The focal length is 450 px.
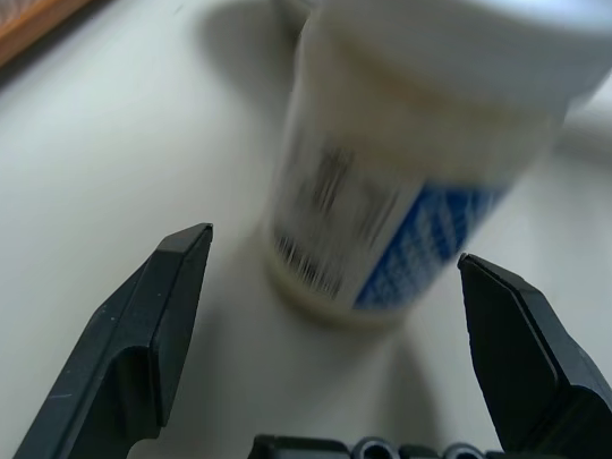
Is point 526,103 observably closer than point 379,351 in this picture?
Yes

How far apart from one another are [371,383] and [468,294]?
38 mm

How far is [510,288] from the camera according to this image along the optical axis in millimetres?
89

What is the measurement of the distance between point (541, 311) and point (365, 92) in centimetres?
5.2

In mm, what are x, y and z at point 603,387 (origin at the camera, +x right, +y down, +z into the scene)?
(47, 25, 70)

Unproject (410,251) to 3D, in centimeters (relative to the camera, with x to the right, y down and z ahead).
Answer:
(2.4, 0.5, 10.1)

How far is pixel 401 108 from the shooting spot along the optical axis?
77mm

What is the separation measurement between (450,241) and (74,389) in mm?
78

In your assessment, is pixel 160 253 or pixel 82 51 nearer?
pixel 160 253

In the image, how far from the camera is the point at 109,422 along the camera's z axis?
67 mm

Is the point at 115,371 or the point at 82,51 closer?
the point at 115,371

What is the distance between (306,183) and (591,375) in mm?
64

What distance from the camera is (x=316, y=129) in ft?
0.299

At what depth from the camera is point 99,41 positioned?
0.204 meters

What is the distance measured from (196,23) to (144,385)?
0.212 meters

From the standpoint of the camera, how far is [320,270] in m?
0.113

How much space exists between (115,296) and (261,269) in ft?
0.216

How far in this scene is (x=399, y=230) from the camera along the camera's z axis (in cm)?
9.5

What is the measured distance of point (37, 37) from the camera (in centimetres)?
18.6

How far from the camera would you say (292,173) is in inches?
4.11

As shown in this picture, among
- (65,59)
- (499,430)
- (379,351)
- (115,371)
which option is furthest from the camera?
(65,59)

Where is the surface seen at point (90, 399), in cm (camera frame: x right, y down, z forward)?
(-2.9, 2.3, 6.1)

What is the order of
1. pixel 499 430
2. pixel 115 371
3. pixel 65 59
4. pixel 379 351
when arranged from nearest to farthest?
pixel 115 371 < pixel 499 430 < pixel 379 351 < pixel 65 59
